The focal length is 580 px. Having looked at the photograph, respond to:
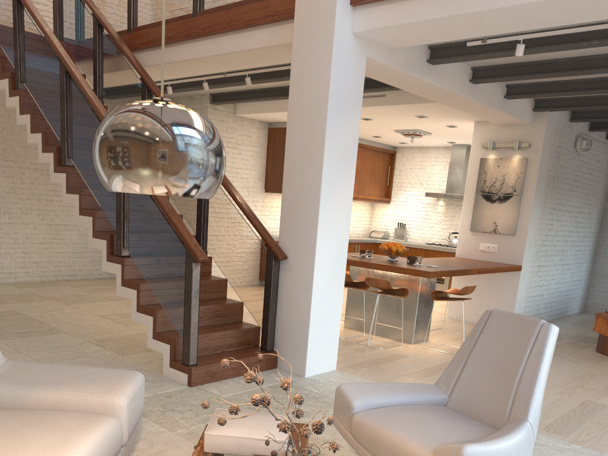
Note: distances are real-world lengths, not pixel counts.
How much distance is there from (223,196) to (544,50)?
119 inches

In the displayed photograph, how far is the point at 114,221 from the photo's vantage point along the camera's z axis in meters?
5.27

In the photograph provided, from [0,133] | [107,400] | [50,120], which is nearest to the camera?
[107,400]

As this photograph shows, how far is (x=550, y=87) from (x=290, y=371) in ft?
14.6

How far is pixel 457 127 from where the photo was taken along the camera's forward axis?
30.4 ft

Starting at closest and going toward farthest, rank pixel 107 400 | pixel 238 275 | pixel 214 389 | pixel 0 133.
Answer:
pixel 107 400 < pixel 214 389 < pixel 238 275 < pixel 0 133

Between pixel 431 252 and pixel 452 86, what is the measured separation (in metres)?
5.37

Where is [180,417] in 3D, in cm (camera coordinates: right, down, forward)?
(-85, 129, 381)

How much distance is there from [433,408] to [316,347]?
1976 mm

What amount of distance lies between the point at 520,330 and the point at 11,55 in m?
6.01

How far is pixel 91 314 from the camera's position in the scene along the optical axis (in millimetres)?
6930

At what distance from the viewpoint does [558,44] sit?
5.13m

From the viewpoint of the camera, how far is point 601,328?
698 cm

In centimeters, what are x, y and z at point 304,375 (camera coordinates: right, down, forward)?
(1, 129, 499)

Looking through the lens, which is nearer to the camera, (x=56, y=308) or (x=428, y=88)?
(x=428, y=88)

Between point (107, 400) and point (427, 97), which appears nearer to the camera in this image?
point (107, 400)

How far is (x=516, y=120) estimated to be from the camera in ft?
25.6

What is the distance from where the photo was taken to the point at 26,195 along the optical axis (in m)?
8.87

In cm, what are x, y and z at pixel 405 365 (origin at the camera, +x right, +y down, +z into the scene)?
(103, 137, 570)

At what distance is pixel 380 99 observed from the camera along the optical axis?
7.97 m

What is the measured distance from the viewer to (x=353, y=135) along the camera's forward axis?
204 inches

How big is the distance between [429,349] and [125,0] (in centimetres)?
533

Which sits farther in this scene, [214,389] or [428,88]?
[428,88]
